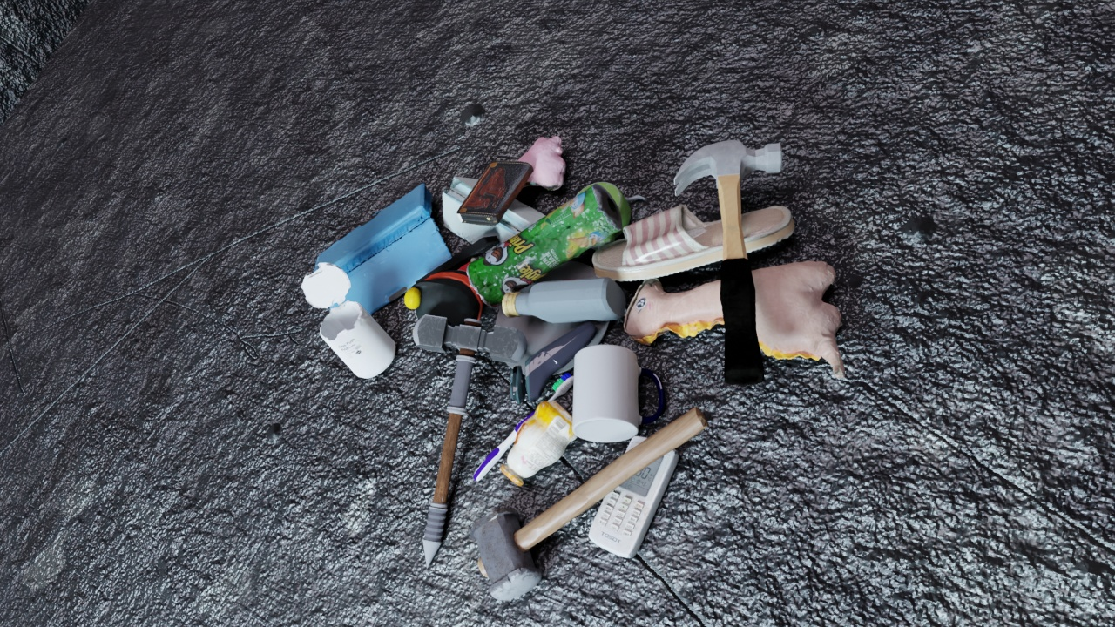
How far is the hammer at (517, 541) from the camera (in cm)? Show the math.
Edge pixels: (476, 544), (707, 424)
Physical span parallel to the image plane ≈ 29.8 cm
Span in the image = √((707 − 476)² + (544 − 424)²) = 260 px
Focal length ≈ 800 px
Distance from the camera = focal length × physical span / span in the image = 800 × 29.8 / 260 = 91.7 cm
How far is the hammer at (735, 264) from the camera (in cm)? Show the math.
Edge pixels: (746, 146), (725, 381)
Physical span parallel to the image plane ≈ 27.3 cm
Span in the image = √((746 − 725)² + (381 − 146)²) = 236 px
Distance from the camera = focal length × physical span / span in the image = 800 × 27.3 / 236 = 92.5 cm
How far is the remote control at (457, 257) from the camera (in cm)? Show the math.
Edge pixels: (419, 280), (494, 235)
Physical span parallel to the image plane ≈ 13.1 cm
Span in the image = √((494 − 419)² + (280 − 235)²) = 87 px
Distance from the camera = focal length × physical span / span in the image = 800 × 13.1 / 87 = 120.5 cm
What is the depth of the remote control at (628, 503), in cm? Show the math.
Edge pixels: (672, 450), (624, 558)
Physical span parallel to the image plane ≈ 13.6 cm
Span in the image = √((672 − 624)² + (558 − 450)²) = 118 px
Distance from the camera = focal length × physical span / span in the image = 800 × 13.6 / 118 = 92.2 cm
